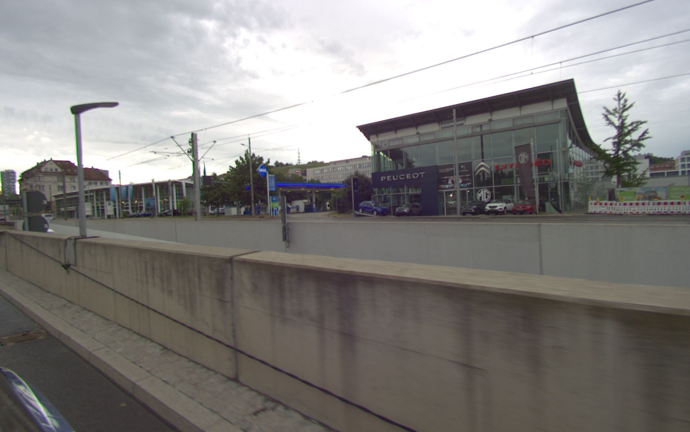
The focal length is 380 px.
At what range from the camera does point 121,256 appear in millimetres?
29505

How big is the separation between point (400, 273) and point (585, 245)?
18.0ft

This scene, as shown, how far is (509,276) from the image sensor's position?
10.7 m

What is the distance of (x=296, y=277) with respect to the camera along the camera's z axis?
16468 mm

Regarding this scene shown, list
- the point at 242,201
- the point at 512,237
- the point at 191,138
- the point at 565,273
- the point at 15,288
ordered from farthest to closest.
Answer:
the point at 242,201
the point at 191,138
the point at 512,237
the point at 565,273
the point at 15,288

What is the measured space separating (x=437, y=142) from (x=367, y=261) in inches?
1381

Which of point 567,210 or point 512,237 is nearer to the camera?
point 512,237

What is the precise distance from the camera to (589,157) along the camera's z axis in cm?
5160

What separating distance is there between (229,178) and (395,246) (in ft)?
180

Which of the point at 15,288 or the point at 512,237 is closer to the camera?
the point at 15,288

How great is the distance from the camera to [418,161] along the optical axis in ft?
157

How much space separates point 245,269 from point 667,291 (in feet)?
51.8

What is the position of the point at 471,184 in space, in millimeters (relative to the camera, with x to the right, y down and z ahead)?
(14364, -3481, 43887)

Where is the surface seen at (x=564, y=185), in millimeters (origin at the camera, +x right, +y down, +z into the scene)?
(21746, -2958, 38278)

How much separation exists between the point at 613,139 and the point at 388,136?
81.7 ft

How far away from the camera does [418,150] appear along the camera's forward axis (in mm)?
47820

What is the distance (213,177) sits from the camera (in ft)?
225

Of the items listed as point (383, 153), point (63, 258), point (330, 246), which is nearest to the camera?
point (63, 258)

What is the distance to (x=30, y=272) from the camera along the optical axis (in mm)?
7670

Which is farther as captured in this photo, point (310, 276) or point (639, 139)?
point (639, 139)

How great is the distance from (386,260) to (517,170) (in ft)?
93.1

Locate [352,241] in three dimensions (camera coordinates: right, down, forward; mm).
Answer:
(286, 940, 14328)

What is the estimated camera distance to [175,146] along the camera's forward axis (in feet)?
95.6
